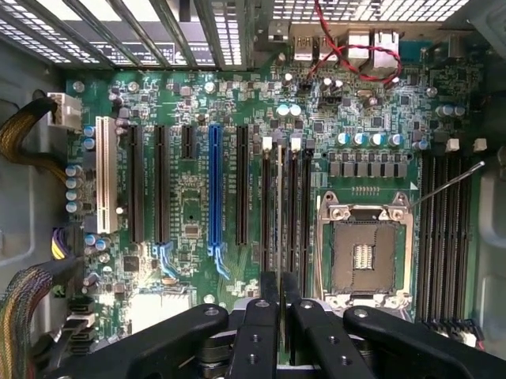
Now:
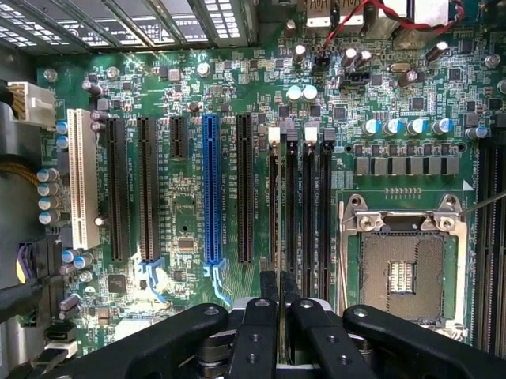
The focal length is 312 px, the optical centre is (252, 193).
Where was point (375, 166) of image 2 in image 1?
[344, 170]
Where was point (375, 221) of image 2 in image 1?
[343, 212]
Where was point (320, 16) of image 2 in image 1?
[304, 52]
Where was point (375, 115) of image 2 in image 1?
[345, 129]
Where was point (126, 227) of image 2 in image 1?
[142, 215]
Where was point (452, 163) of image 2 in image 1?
[402, 169]
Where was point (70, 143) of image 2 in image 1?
[98, 144]
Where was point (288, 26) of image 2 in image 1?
[280, 58]
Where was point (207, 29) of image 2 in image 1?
[217, 58]
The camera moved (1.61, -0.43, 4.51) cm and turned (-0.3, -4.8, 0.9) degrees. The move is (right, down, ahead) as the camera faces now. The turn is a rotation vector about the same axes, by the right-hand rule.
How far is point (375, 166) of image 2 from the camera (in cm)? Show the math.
Match in image 1: (344, 170)
Lens distortion: small
With the camera's turn undone = (344, 170) rotated by (0.3, 4.8, -0.9) degrees = (373, 166)
Parallax in x = 373 − 375 = -2 px, too small to triangulate
Depth ≈ 18.3 cm
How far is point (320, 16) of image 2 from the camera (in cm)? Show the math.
Match in image 1: (304, 52)
Lens distortion: small
With the camera's turn undone = (304, 52) rotated by (0.3, 4.8, -0.9) degrees = (329, 47)
Parallax in y = 47 − 16 = 31 px
Pixels from centre = 47 − 193 = -146 px
Depth = (focal length × move down − pixels from centre × move ahead) ÷ parallax = (312 × (-0.43) − (-146) × 4.51) ÷ 31 = (-134.16 − (-658.46)) ÷ 31 = 524.3 ÷ 31 = 16.9 cm
